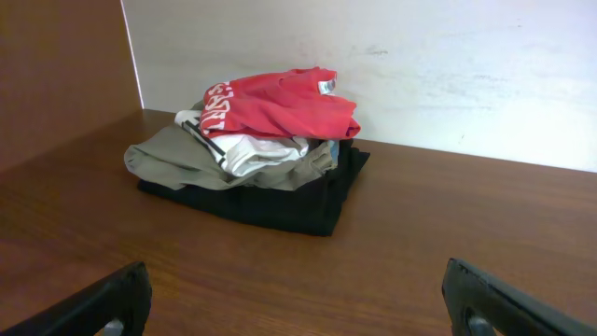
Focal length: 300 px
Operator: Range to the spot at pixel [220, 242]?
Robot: Looks like 13.6 in.
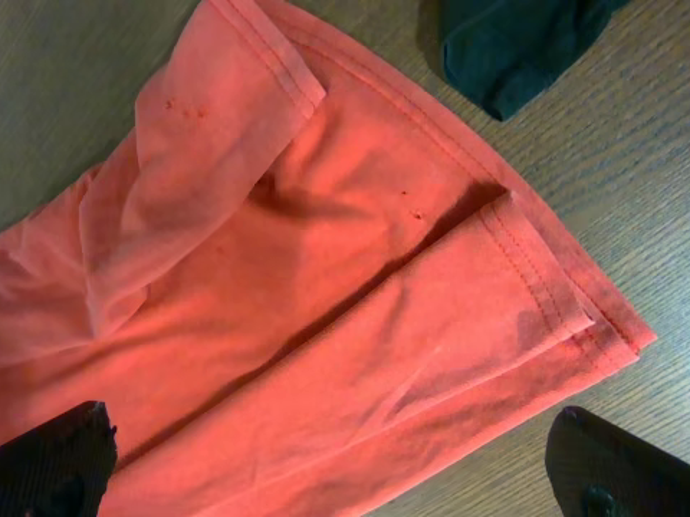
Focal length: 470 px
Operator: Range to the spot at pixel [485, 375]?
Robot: Looks like 8.5 in.
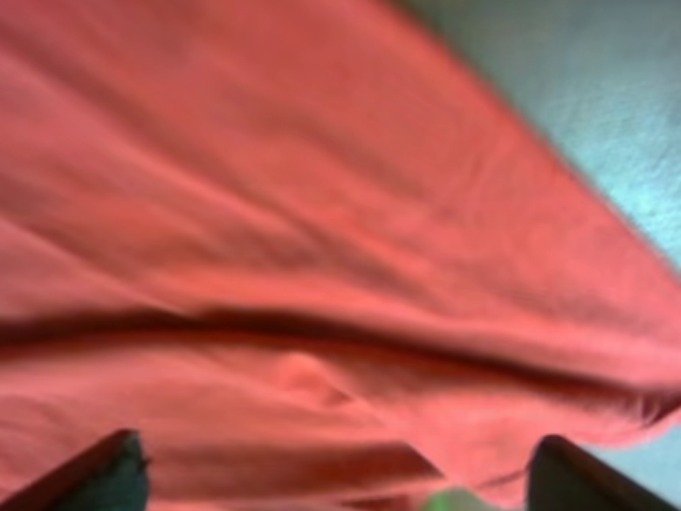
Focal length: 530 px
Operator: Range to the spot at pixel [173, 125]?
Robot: Looks like 7.2 in.
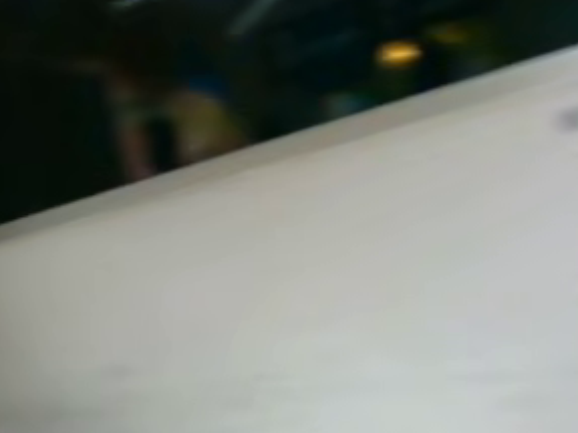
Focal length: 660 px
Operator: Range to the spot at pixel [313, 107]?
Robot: Looks like 26.3 in.
